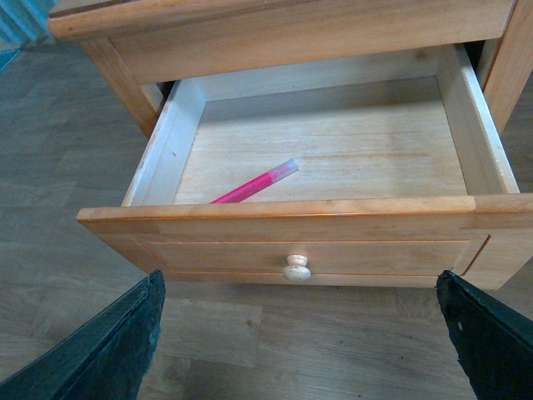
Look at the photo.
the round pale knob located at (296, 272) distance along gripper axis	0.14 meters
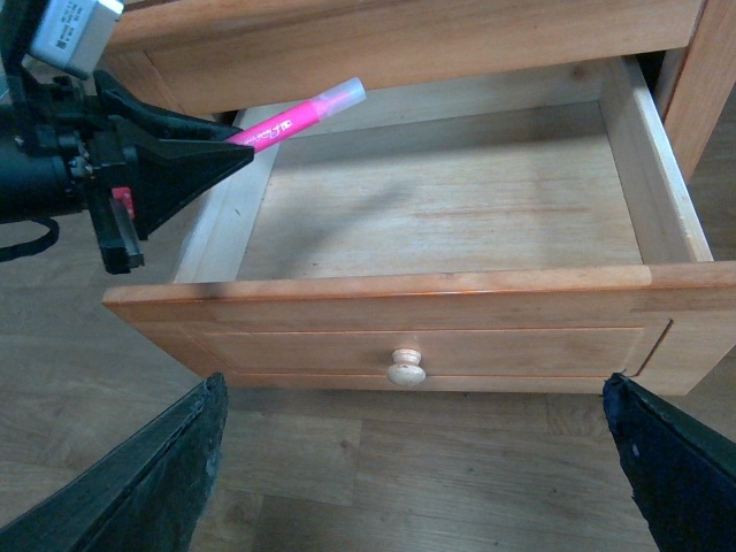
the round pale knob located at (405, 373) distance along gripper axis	0.14 meters
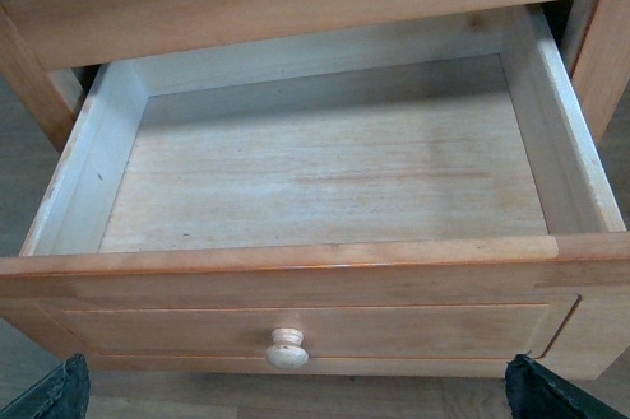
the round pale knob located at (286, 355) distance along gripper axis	0.14 meters
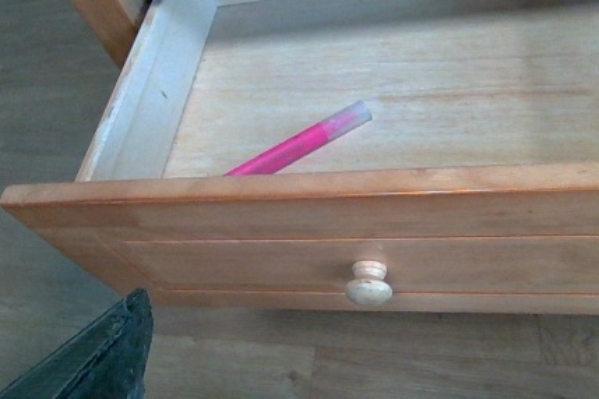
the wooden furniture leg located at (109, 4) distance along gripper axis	0.34 meters
